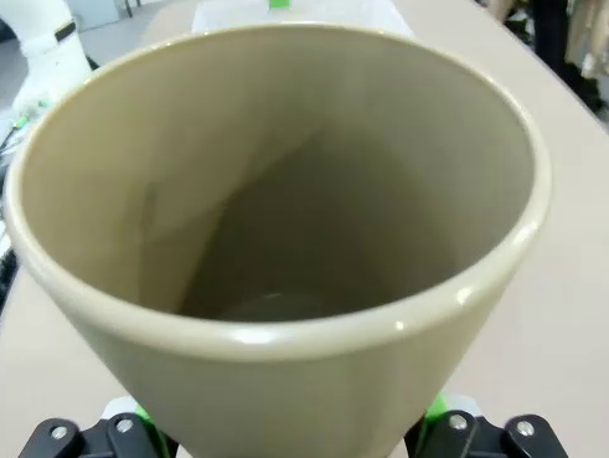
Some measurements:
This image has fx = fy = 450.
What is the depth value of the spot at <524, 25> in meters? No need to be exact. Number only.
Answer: 2.36
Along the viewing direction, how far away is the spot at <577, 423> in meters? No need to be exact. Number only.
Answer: 0.22
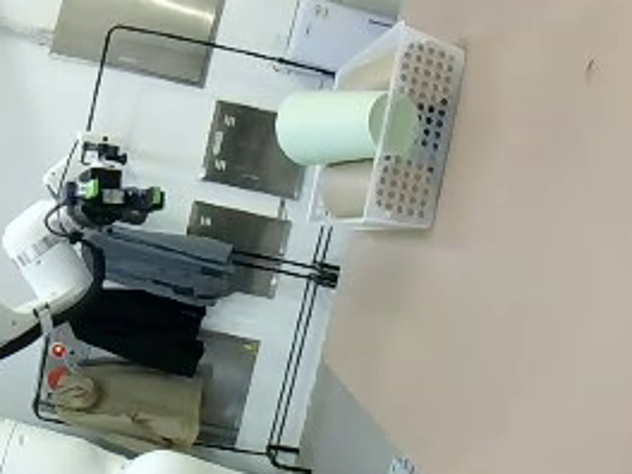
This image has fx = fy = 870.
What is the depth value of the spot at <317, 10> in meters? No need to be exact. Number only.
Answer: 4.04
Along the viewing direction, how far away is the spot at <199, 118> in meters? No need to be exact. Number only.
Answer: 4.03
